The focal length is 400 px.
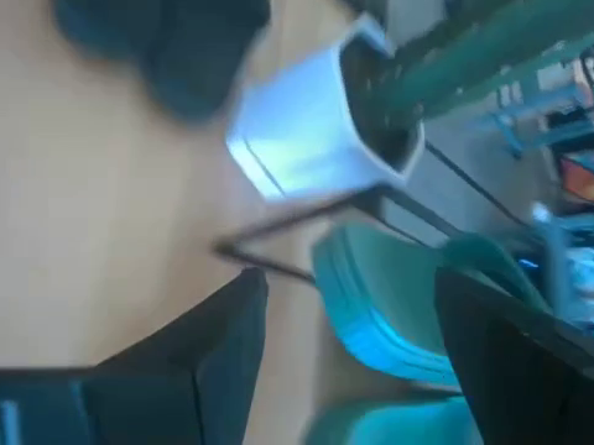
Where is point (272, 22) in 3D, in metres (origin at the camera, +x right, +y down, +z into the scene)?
(-0.028, -0.234, 0.471)

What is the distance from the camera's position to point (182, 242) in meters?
0.341

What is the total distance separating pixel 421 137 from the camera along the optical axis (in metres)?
0.383

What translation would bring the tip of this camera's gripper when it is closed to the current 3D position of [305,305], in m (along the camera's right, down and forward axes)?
(-0.004, 0.070, 0.320)

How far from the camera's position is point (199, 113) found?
1.156ft

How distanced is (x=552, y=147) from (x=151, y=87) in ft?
17.504

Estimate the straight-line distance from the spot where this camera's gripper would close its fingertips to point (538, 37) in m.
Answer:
0.232

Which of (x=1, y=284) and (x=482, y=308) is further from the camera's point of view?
(x=1, y=284)

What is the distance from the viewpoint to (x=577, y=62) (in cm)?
264.9

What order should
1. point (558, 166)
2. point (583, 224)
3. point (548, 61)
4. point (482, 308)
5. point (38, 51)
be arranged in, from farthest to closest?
point (558, 166) → point (583, 224) → point (38, 51) → point (548, 61) → point (482, 308)

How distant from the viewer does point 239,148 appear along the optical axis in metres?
0.384

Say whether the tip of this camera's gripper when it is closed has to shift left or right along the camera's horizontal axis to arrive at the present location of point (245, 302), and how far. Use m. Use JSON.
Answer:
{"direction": "left", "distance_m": 0.024}

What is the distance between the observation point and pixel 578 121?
3140mm

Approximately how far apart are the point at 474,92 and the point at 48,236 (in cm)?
30.7

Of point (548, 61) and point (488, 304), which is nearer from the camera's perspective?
point (488, 304)

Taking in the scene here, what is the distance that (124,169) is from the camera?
1.038 feet

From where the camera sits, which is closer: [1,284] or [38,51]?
[1,284]

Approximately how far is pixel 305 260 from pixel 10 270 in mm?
265

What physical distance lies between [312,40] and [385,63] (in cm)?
23.3

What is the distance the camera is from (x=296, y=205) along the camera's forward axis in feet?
1.463

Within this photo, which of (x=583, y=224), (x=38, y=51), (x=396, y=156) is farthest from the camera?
(x=583, y=224)

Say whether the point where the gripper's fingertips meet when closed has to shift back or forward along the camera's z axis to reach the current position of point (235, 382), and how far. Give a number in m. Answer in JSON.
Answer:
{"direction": "back", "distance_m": 0.027}

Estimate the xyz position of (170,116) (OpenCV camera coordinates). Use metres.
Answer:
(-0.110, -0.092, 0.354)

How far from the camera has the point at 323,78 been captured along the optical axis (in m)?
0.303

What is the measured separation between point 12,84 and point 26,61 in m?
0.021

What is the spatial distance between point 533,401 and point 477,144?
3506 mm

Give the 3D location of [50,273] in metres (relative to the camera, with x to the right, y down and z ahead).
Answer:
(-0.162, 0.034, 0.268)
